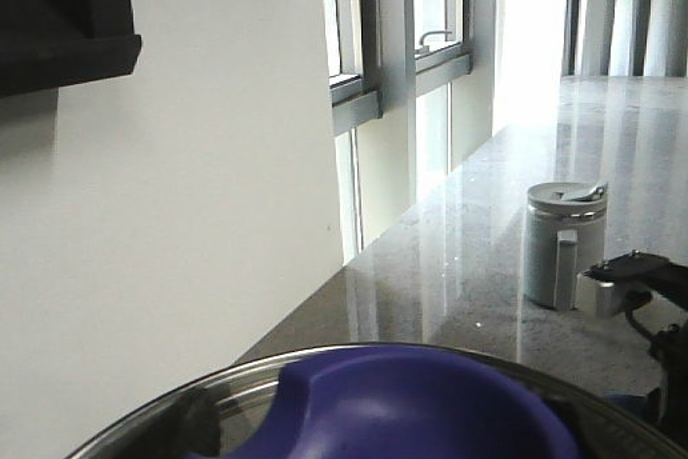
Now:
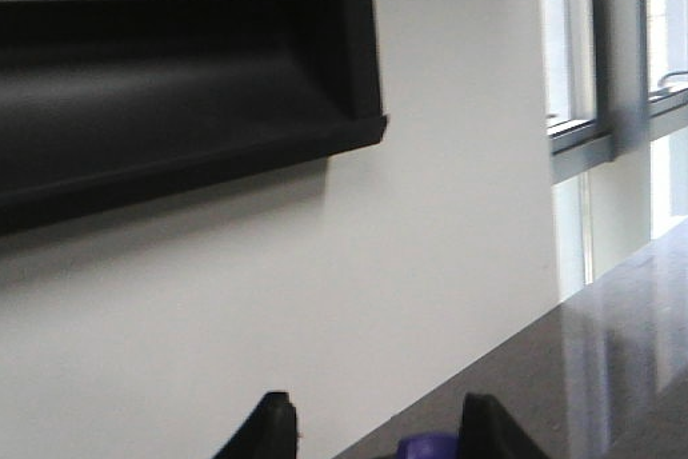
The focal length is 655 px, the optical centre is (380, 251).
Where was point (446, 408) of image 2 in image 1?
hidden
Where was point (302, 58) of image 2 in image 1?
out of view
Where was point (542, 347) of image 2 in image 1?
[331, 314]
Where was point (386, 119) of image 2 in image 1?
[138, 40]
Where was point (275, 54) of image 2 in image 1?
out of view
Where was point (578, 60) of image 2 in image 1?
[343, 11]
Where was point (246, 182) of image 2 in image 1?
out of view
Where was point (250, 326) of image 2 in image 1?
out of view
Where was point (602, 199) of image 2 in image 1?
[371, 156]
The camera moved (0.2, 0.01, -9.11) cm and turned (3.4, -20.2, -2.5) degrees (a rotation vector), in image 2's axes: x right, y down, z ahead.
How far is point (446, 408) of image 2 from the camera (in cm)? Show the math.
Same point in image 1: hidden, so can't triangulate
Estimated depth ≈ 68.4 cm
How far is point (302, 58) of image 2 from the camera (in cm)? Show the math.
Same point in image 1: out of view, so can't triangulate
Estimated depth ≈ 49.7 cm
